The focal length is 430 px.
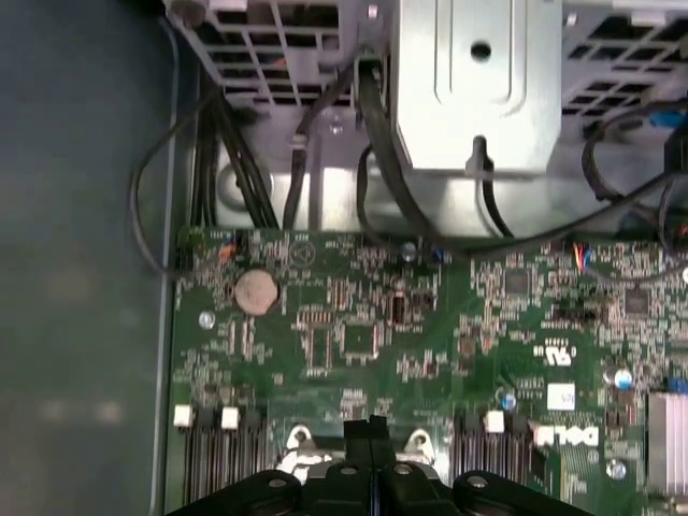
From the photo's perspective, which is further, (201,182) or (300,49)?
(201,182)

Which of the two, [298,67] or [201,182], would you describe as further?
[201,182]

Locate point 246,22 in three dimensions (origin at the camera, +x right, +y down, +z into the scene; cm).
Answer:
(-3.2, -8.2, 14.4)

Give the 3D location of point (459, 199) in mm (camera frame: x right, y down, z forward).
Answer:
(60, -32, 218)

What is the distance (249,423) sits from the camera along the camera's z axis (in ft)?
0.599

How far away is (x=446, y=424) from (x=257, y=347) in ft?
0.314

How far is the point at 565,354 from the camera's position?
0.201 metres

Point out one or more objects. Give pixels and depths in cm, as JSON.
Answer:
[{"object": "green motherboard", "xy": [355, 344], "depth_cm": 20.2}, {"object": "grey metal cage", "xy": [478, 87], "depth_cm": 12.4}, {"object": "white printed logo", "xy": [564, 435], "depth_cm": 19.9}]

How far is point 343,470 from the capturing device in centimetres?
10.9

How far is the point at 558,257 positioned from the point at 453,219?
5.3 centimetres

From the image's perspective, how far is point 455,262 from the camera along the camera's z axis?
0.668 ft

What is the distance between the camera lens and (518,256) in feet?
0.668

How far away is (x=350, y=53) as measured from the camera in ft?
0.530

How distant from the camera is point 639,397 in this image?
0.658 feet

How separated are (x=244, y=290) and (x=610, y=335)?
0.572 ft

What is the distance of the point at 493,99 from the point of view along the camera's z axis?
12.4cm

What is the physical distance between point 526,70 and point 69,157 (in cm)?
13.9

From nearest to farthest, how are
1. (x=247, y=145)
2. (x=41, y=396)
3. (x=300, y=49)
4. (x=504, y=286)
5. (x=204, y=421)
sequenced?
(x=41, y=396), (x=300, y=49), (x=204, y=421), (x=504, y=286), (x=247, y=145)
